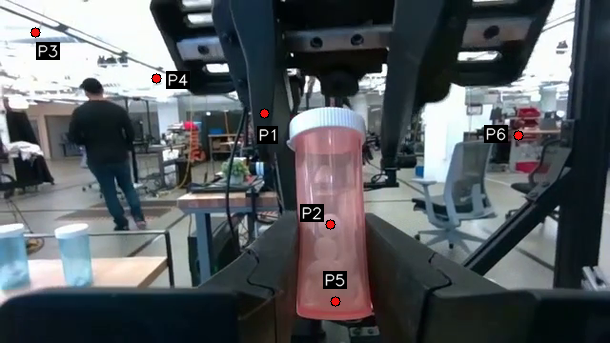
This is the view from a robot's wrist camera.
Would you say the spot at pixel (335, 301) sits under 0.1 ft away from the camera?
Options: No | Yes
No

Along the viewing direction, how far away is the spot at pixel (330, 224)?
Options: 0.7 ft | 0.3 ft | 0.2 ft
0.3 ft

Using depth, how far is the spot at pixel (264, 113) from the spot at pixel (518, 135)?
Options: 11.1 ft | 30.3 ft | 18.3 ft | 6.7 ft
18.3 ft

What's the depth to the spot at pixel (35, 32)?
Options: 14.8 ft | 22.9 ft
14.8 ft

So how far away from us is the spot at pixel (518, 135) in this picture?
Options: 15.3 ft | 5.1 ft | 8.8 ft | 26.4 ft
15.3 ft

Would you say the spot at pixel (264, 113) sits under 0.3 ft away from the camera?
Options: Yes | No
No

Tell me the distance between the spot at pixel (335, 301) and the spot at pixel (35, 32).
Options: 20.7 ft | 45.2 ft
20.7 ft

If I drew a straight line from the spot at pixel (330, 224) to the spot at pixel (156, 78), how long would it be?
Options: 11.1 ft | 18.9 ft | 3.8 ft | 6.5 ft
18.9 ft

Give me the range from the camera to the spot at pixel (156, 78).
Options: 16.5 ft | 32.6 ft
16.5 ft

